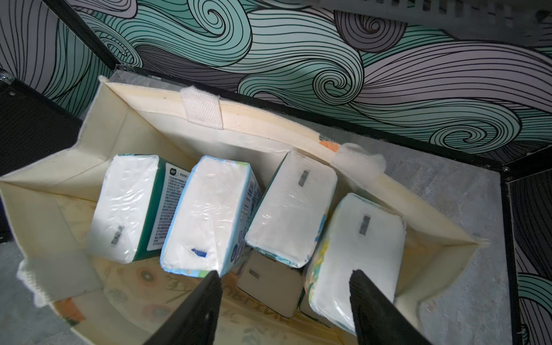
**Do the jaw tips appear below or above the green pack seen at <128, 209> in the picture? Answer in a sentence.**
In the picture, the jaw tips are below the green pack seen at <128, 209>.

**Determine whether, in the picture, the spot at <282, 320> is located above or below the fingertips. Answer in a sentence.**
The spot at <282, 320> appears below the fingertips in the picture.

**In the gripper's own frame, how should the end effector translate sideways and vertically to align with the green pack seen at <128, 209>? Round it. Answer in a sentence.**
You'd move 14 centimetres to the left and 2 centimetres down.

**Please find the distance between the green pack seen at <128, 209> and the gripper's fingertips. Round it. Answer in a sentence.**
I'd put it at 16 centimetres.

